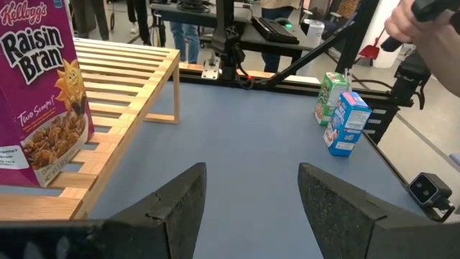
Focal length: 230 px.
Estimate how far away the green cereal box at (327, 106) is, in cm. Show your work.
Physical span ≈ 13.8 cm
Opposite edges: (322, 125), (339, 73)
Span in the image = sqrt((339 - 322)^2 + (125 - 73)^2) = 55 px
Distance from the camera = focal length * physical span / span in the image = 230 * 13.8 / 55 = 57.7 cm
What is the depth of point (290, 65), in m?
0.739
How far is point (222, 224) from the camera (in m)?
0.351
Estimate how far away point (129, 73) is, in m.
0.344
